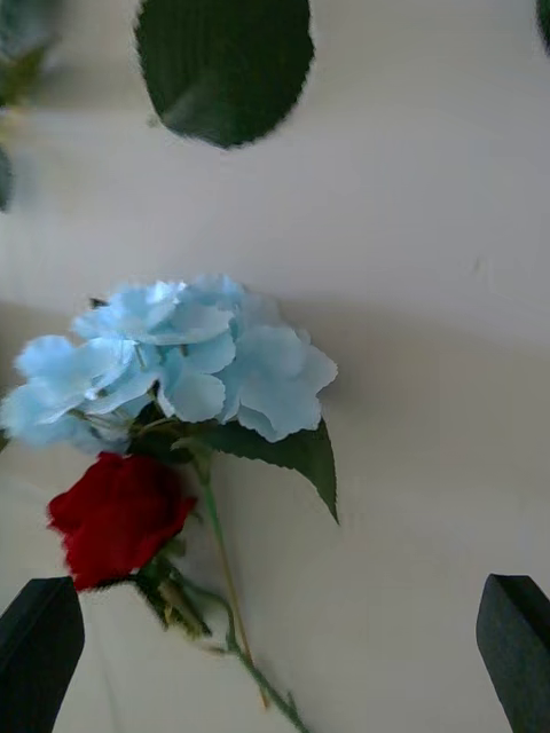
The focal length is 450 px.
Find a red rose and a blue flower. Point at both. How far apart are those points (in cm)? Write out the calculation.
Red rose: at (117, 515), depth ≈ 23.7 cm
Blue flower: at (274, 383), depth ≈ 21.1 cm
Gap in the image plane ≈ 10.9 cm
Depth gap = 23.7 − 21.1 = 2.6 cm
Total distance = √(gap in the image plane² + depth gap²) = √(10.9² + 2.6²) = 11.2 cm
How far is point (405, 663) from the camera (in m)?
0.265
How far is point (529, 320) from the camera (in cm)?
22.7
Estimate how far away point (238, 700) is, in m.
0.299
